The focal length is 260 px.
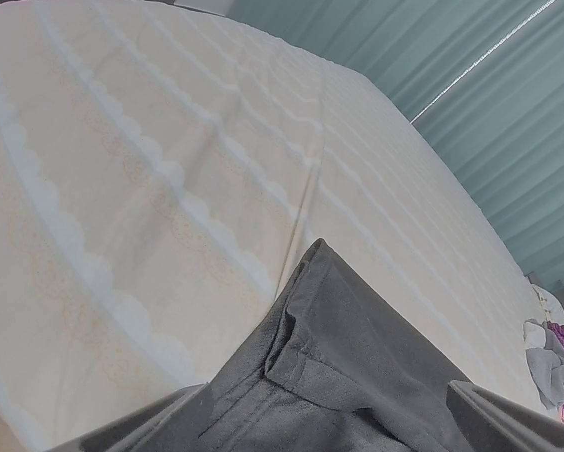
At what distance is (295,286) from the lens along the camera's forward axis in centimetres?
17.5

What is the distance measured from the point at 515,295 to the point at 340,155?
30.47 inches

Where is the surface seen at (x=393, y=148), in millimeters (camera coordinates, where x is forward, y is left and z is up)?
(568, -255, 188)

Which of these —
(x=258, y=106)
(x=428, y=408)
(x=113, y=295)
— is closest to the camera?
(x=113, y=295)

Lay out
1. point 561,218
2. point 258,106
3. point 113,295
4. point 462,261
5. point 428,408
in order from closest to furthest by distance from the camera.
point 113,295
point 428,408
point 258,106
point 462,261
point 561,218

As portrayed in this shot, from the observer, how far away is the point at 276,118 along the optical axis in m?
0.318

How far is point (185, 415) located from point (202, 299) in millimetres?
72

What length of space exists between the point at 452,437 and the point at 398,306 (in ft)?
0.448

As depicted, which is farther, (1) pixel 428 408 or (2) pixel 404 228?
(2) pixel 404 228

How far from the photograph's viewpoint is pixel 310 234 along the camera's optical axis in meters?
0.222

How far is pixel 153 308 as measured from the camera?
12.4 centimetres

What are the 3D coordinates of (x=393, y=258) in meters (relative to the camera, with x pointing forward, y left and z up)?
(0.278, -0.127, -0.036)

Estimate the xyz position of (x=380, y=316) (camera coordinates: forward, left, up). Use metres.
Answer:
(0.200, -0.082, -0.076)

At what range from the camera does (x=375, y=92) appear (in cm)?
105.6

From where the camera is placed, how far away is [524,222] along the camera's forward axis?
1.185 metres

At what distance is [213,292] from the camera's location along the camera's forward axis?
0.480 feet

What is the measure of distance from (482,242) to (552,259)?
49.66 inches

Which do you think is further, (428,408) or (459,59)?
(459,59)

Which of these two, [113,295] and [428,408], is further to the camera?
[428,408]

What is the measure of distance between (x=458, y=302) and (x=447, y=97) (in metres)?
1.420

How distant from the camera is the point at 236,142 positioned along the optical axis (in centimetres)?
24.2

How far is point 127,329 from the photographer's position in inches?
4.37

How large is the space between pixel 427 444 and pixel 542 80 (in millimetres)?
1783
